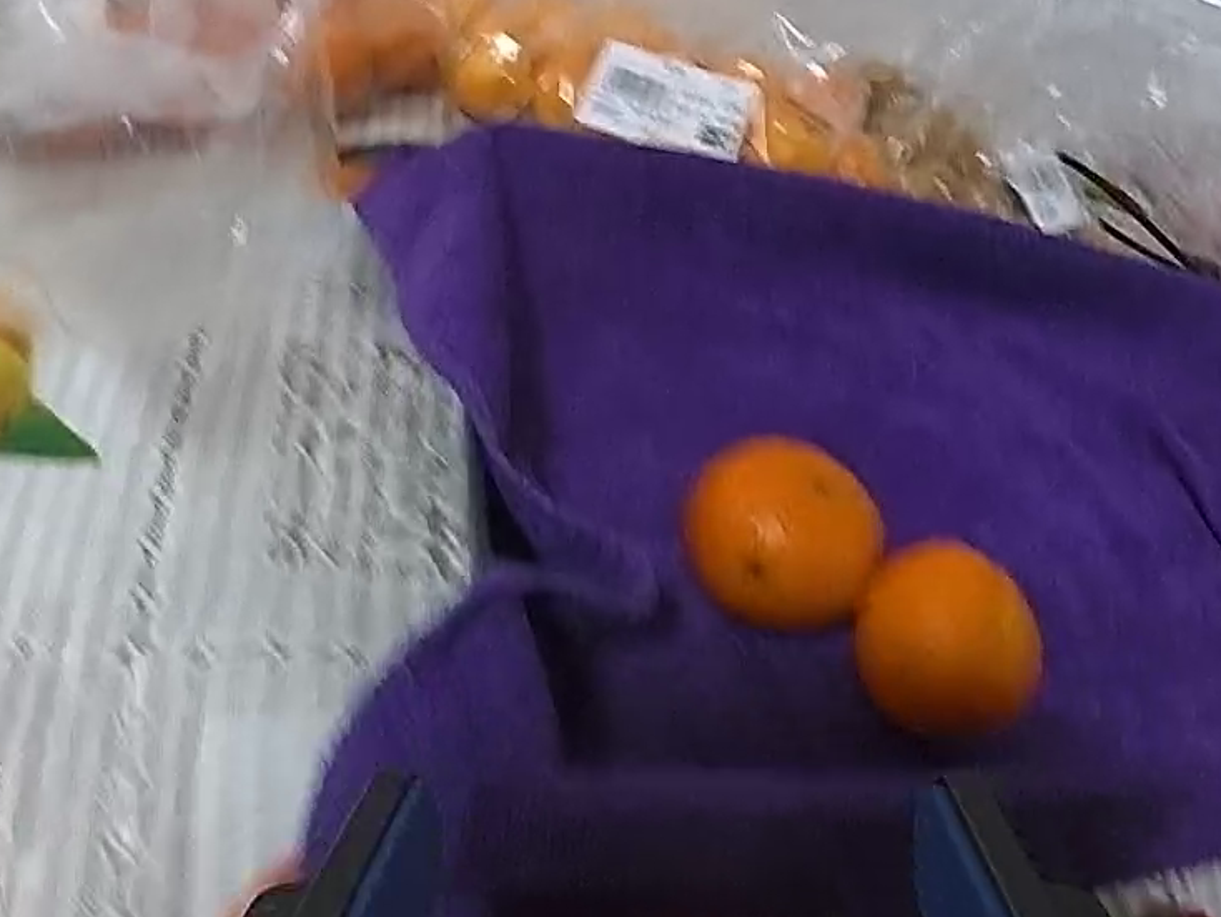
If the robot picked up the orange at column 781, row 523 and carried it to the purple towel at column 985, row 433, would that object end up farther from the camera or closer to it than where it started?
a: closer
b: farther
b
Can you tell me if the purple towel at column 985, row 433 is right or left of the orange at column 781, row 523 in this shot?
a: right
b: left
a
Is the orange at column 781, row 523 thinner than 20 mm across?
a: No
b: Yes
a
